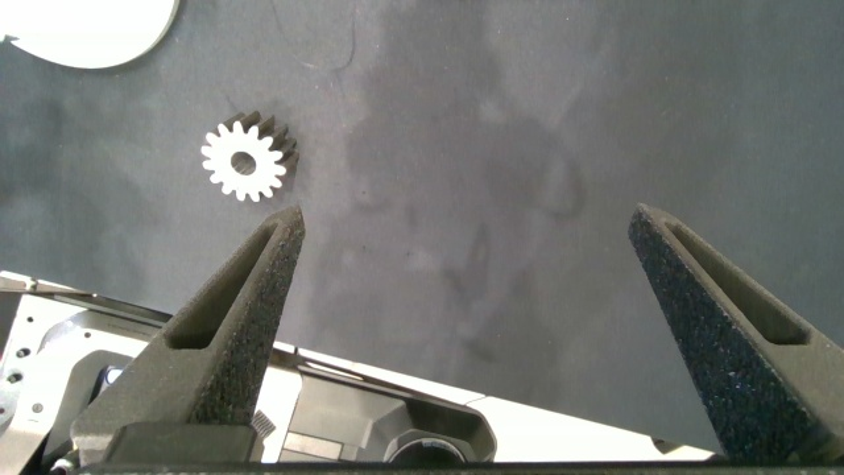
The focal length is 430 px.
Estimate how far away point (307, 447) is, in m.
0.449
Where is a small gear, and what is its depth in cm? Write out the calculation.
Location: (251, 152)
Opposite edges: (221, 185), (274, 125)
Size in pixels = sqrt((274 - 221)^2 + (185 - 125)^2) = 80 px
Actual size: about 4.9 cm
Depth = focal length * actual size / size in pixels = 430 * 4.9 / 80 = 26.3 cm
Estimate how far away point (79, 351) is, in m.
0.421
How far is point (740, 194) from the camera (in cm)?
29.1
